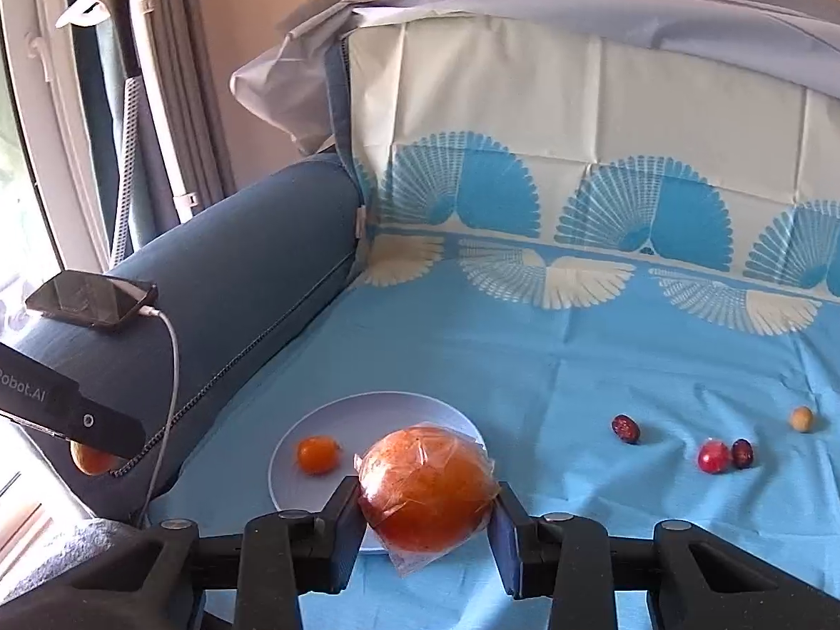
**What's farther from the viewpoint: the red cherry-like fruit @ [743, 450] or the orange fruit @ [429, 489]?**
red cherry-like fruit

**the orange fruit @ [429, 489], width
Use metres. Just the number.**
0.032

